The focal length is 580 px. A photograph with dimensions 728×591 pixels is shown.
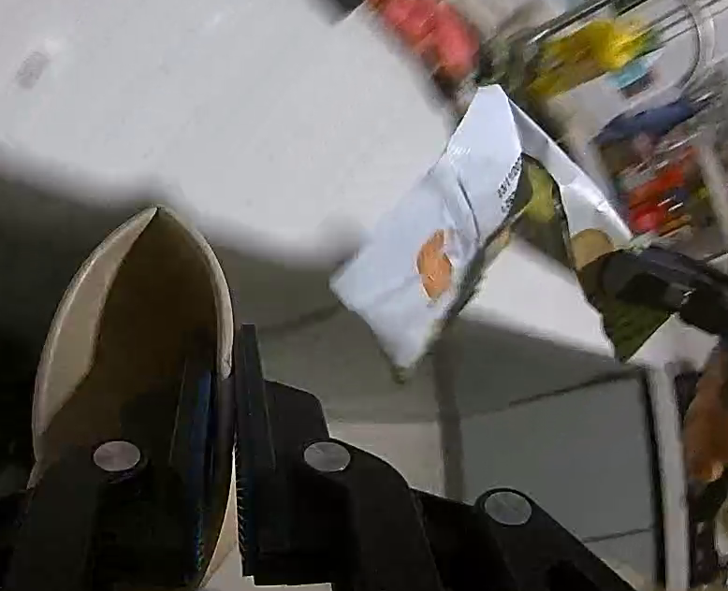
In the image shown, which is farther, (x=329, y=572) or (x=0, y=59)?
(x=0, y=59)

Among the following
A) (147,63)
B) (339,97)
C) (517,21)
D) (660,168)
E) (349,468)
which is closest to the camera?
(349,468)

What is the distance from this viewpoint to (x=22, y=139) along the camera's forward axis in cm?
19.9

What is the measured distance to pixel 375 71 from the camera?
47.9 cm

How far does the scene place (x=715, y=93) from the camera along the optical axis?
1.217 meters

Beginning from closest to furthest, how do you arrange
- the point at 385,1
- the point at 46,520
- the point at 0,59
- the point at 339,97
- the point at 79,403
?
the point at 46,520 → the point at 79,403 → the point at 0,59 → the point at 339,97 → the point at 385,1

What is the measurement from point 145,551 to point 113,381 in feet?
0.239

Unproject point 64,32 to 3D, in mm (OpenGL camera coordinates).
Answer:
(-140, 125, -226)

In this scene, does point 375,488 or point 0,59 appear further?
point 0,59

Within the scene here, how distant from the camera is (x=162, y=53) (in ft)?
0.903

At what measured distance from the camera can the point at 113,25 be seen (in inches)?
9.93

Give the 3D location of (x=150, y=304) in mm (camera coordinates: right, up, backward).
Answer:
(-51, -3, -133)

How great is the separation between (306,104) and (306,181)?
2.59 inches

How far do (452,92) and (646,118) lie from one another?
0.993 meters

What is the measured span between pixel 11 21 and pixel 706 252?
1.921 metres

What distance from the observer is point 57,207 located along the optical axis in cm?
22.5

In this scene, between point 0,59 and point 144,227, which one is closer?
point 144,227

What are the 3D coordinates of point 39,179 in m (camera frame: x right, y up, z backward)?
(-0.131, 0.046, -0.204)

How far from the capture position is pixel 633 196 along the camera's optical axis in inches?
55.99

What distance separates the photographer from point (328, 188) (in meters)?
0.366

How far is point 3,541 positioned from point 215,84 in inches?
11.45

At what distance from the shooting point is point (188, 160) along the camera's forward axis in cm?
27.3

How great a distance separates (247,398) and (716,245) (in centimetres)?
191.0
